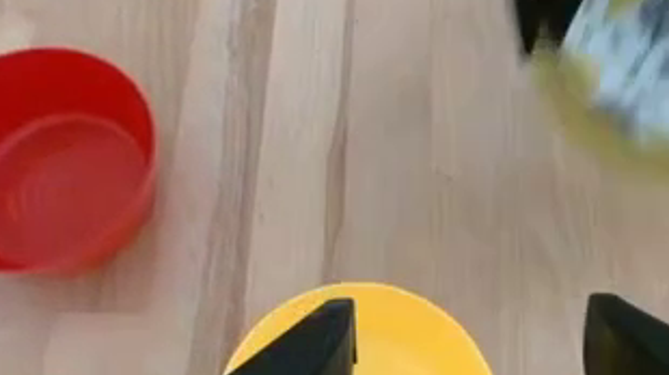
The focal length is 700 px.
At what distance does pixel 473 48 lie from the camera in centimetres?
41.2

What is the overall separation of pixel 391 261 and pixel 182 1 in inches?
8.14

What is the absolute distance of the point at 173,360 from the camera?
0.35m

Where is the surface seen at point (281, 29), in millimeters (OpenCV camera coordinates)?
(-30, -94, 422)

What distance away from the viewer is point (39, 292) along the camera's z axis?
1.193 ft

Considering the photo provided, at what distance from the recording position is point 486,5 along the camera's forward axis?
424 mm

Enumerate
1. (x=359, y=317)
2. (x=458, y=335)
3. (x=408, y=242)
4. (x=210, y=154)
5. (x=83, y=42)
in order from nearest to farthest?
(x=458, y=335), (x=359, y=317), (x=408, y=242), (x=210, y=154), (x=83, y=42)

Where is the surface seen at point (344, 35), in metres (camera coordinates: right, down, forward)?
(0.007, -0.090, 0.419)

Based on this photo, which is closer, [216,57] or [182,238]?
[182,238]

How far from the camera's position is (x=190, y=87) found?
0.41 metres

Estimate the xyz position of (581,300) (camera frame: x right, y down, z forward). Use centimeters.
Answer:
(12.7, 5.8, 34.8)

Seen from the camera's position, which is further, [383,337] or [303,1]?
[303,1]

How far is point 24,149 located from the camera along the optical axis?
0.39 metres

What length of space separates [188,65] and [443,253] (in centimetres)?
18.3

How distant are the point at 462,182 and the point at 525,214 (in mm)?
38

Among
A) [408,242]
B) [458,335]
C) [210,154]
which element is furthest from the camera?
[210,154]

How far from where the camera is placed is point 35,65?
371 mm

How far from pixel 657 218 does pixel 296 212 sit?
19.5cm

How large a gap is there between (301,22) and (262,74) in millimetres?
42

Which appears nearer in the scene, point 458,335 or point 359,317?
point 458,335

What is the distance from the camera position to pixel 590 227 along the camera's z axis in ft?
1.19

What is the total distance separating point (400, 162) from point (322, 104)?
57 millimetres

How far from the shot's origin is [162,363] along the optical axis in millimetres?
346
